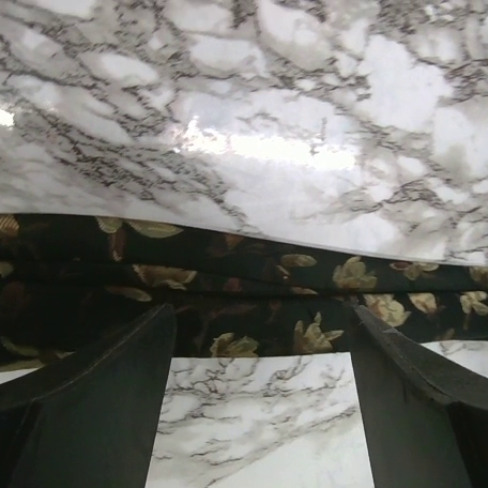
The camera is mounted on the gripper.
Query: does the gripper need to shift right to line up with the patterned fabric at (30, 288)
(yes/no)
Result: no
